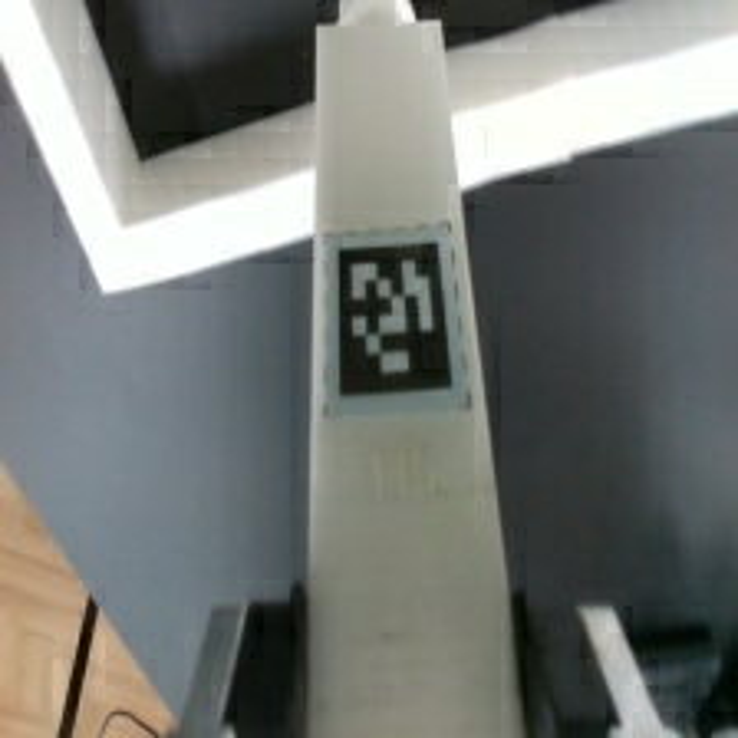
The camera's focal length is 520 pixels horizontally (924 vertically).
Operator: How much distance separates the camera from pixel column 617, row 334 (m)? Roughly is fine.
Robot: approx. 0.32 m
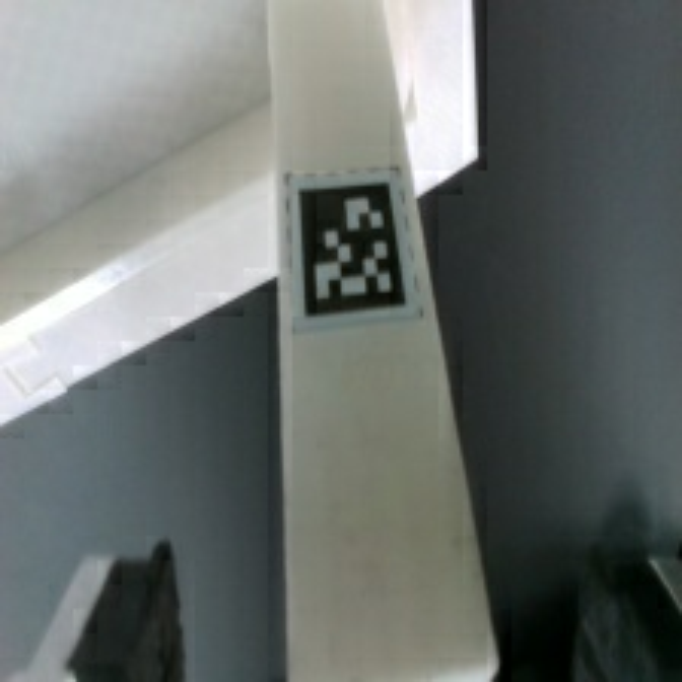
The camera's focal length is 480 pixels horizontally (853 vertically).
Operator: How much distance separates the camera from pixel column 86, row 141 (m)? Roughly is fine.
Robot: approx. 0.18 m
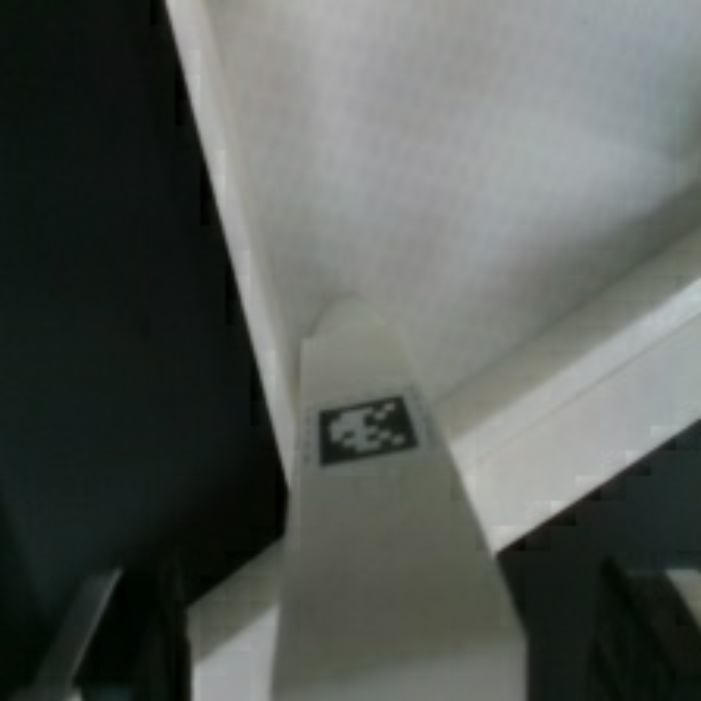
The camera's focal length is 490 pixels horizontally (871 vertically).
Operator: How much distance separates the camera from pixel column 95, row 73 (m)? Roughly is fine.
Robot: approx. 0.17 m
